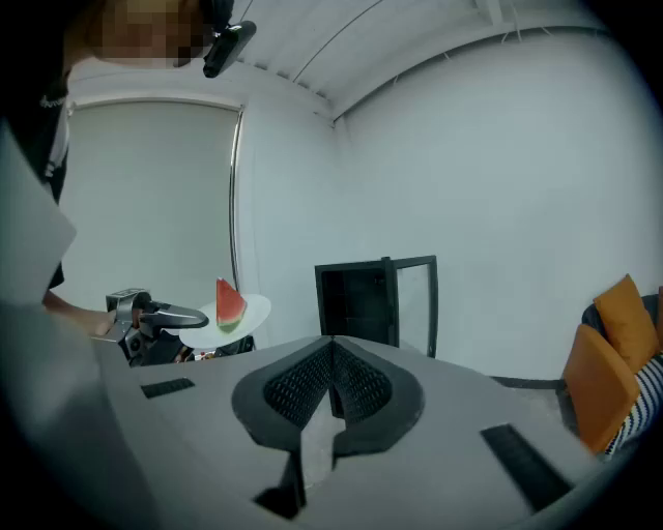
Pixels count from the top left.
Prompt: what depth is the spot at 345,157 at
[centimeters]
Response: 145.9 cm.

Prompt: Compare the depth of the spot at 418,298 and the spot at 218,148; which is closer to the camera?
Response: The spot at 418,298.

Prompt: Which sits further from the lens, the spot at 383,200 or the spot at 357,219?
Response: The spot at 357,219.

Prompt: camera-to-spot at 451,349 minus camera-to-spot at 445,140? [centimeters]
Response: 13.2 cm.

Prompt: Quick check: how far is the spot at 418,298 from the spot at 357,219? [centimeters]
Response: 95.7 cm.

